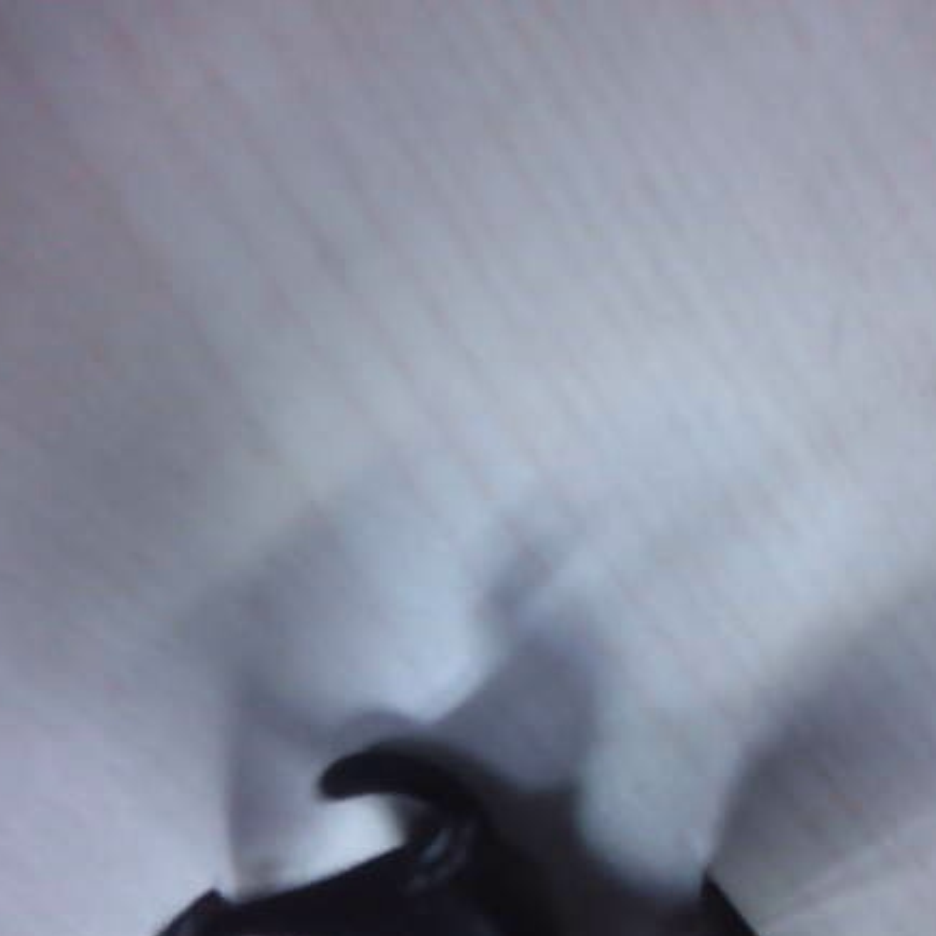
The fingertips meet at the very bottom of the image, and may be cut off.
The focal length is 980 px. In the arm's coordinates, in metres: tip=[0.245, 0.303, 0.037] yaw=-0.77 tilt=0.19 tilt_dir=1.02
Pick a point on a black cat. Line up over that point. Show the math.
Black cat: pixel (428, 906)
Going straight down, the gripper lands at: (474, 888)
Gap right in the picture ~ -0.004 m
Gap up in the picture ~ -0.001 m
Picture right, in the arm's axes = (cos(yaw), sin(yaw)) = (cos(-0.77), sin(-0.77)) = (0.718, -0.696)
Picture up, in the arm's axes = (-sin(yaw), cos(yaw)) = (0.696, 0.718)
Move = gap right * picture right + gap up * picture up = -0.004 * (0.718, -0.696) + (-0.001) * (0.696, 0.718) = (-0.004, 0.002) m
Target = tip + move = (0.245, 0.303) + (-0.004, 0.002) = (0.241, 0.305) m
Length of the move = sqrt((-0.004)**2 + 0.002**2) = 0.004 m
Already lined up (within 0.02 m)? 0.004 < 0.02, so yes
